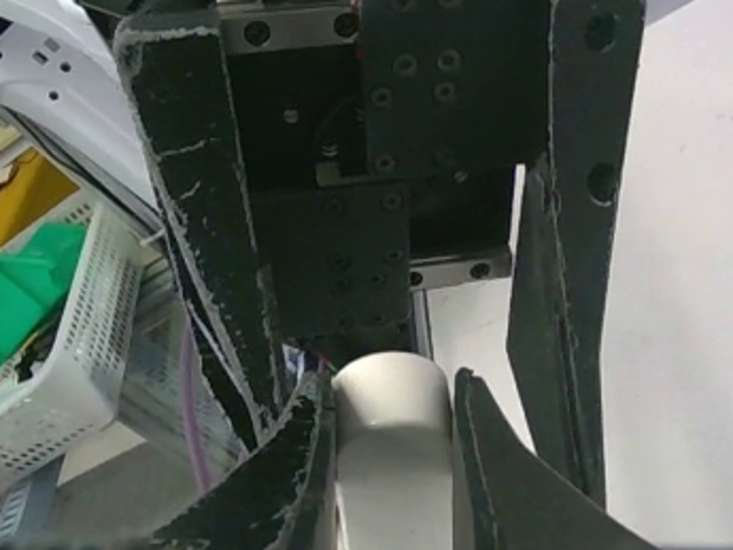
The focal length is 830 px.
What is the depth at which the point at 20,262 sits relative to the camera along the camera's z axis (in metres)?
0.87

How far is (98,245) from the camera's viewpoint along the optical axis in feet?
2.79

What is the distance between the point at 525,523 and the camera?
80mm

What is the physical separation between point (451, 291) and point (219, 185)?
46.8 cm

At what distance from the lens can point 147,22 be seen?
0.17 metres

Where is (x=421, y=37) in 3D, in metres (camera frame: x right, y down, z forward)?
(0.012, -0.051, 0.177)

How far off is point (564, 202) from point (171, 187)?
0.08 metres

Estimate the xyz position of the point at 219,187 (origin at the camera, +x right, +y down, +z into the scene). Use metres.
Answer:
(-0.030, -0.018, 0.174)

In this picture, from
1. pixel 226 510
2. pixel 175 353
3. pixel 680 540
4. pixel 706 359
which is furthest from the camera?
pixel 175 353

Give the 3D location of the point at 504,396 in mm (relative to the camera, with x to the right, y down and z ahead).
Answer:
(90, 79, 535)

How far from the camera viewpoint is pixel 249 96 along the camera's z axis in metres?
0.19

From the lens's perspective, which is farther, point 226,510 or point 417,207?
point 417,207

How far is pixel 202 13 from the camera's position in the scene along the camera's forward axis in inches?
6.71

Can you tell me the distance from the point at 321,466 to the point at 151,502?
66.4 cm

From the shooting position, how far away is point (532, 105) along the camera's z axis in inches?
7.41

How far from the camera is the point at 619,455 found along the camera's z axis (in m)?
0.46

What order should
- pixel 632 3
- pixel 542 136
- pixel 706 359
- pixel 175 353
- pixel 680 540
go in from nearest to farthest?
pixel 632 3, pixel 542 136, pixel 680 540, pixel 706 359, pixel 175 353

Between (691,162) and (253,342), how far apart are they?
473 millimetres

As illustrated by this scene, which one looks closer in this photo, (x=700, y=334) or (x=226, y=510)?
(x=226, y=510)

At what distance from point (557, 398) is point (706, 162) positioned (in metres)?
0.44

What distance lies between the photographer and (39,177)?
251.3 centimetres

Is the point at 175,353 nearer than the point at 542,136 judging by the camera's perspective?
No

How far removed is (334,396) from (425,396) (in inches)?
0.63
